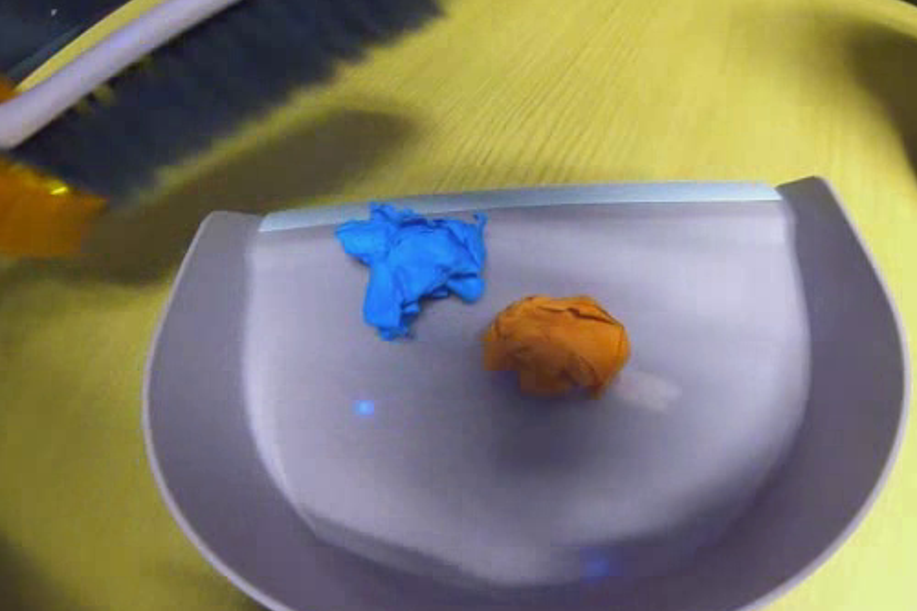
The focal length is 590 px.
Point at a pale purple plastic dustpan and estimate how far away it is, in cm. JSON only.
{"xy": [523, 501], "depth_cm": 14.4}
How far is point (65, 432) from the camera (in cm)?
17.3
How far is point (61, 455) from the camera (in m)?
0.169
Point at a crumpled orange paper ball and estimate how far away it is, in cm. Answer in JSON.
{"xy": [556, 344], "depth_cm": 14.8}
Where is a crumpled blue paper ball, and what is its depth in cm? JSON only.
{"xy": [409, 265], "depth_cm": 16.4}
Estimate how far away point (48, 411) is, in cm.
17.7
